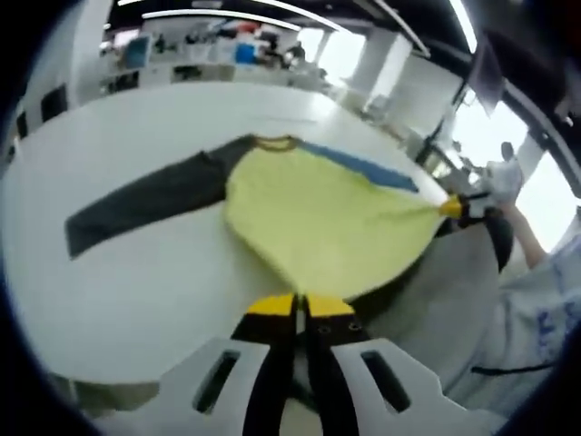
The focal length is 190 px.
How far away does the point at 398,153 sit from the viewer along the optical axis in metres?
0.809

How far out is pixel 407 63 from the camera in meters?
3.354

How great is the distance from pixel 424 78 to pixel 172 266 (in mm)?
5667

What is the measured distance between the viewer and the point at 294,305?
0.103m

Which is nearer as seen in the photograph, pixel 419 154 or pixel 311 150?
pixel 311 150

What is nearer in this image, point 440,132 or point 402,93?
point 440,132

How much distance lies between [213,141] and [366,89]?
460.5 cm

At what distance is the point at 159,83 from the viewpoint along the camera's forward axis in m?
1.369

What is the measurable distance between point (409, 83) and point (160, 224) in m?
5.656

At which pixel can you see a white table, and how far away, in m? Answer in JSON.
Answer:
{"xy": [136, 272], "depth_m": 0.169}

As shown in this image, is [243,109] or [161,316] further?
[243,109]

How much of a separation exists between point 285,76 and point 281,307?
281.5 cm

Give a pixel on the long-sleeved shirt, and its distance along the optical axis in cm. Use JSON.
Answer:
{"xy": [309, 213], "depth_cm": 32.4}

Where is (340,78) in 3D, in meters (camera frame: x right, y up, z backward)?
(1.119, 3.527, -4.125)

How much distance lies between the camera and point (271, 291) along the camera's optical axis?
221mm

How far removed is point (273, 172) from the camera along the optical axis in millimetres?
382

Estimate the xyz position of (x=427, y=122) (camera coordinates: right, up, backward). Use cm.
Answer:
(317.2, 222.9, -360.9)

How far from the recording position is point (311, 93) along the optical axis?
45.93 inches

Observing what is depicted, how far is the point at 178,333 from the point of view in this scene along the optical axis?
0.148m
